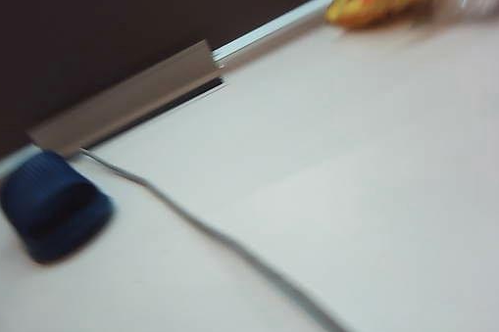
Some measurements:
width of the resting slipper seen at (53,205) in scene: 10 centimetres.
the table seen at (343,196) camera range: 34 centimetres.
